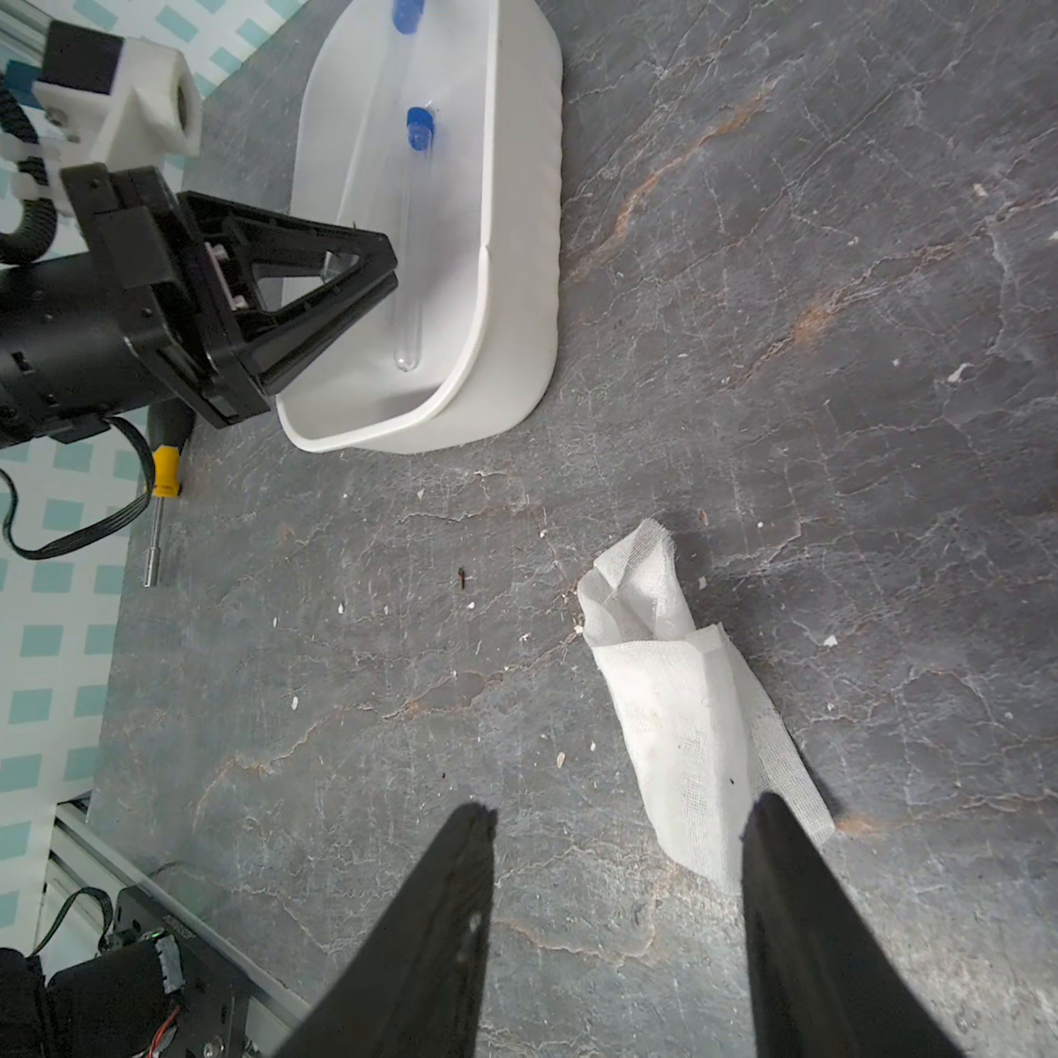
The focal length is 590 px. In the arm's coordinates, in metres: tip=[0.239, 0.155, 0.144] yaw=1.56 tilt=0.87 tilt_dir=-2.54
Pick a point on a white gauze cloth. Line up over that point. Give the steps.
White gauze cloth: pixel (708, 743)
Where the gripper would land: (832, 744)
Gap right in the image: about -0.030 m
Gap up in the image: about 0.002 m
Image right, in the arm's axes = (cos(yaw), sin(yaw)) = (cos(1.56), sin(1.56)) = (0.011, 1.000)
Image up, in the arm's axes = (-sin(yaw), cos(yaw)) = (-1.000, 0.011)
Move = gap right * image right + gap up * image up = -0.030 * (0.011, 1.000) + 0.002 * (-1.000, 0.011) = (-0.002, -0.030) m
Goal = tip + move = (0.239, 0.155) + (-0.002, -0.030) = (0.237, 0.125) m
Distance to move = sqrt((-0.002)^2 + (-0.030)^2) = 0.030 m
Lined up before moving (within 0.02 m)? 0.030 >= 0.02, so no
